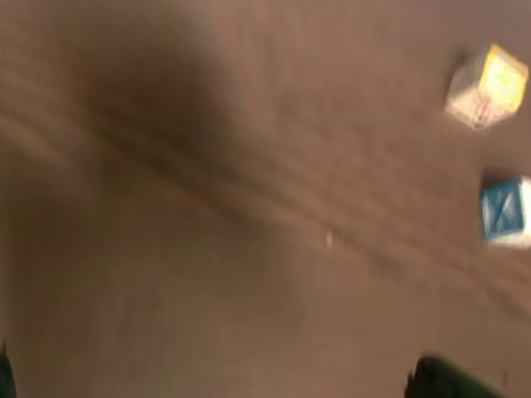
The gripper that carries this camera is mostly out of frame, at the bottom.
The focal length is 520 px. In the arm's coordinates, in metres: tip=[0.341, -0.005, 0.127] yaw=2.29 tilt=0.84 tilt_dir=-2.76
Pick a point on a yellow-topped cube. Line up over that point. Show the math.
Yellow-topped cube: at (488, 82)
Where the gripper would land: (95, 372)
Offset right in the picture ~ 0.206 m
Offset up in the picture ~ 0.161 m
Picture right, in the arm's axes = (cos(yaw), sin(yaw)) = (cos(2.29), sin(2.29)) = (-0.659, 0.752)
Picture up, in the arm's axes = (-sin(yaw), cos(yaw)) = (-0.752, -0.659)
Move = offset right * picture right + offset up * picture up = 0.206 * (-0.659, 0.752) + 0.161 * (-0.752, -0.659) = (-0.257, 0.049) m
Goal = tip + move = (0.341, -0.005) + (-0.257, 0.049) = (0.084, 0.044) m
Distance to move = sqrt((-0.257)**2 + 0.049**2) = 0.262 m
Lined up before moving (within 0.02 m)? 0.262 >= 0.02, so no
